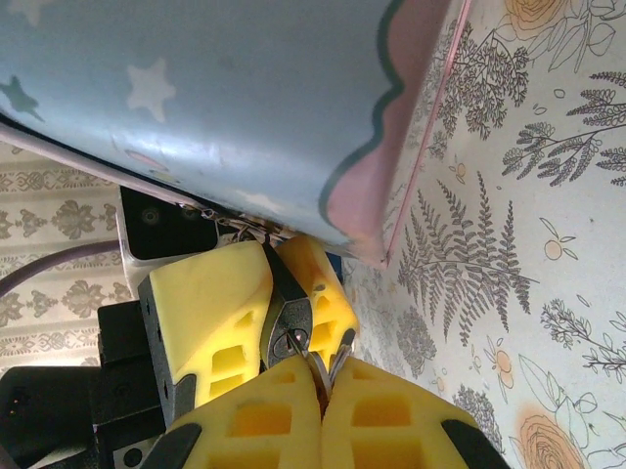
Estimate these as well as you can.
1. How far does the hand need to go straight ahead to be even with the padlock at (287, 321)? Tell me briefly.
About 1.6 cm.
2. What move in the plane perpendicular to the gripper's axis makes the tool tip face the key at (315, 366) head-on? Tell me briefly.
Roughly 0.1 cm to the left and 1.0 cm up.
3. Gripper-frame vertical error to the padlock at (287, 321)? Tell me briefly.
You need 0.5 cm up.
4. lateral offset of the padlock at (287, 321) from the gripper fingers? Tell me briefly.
About 0.9 cm to the left.
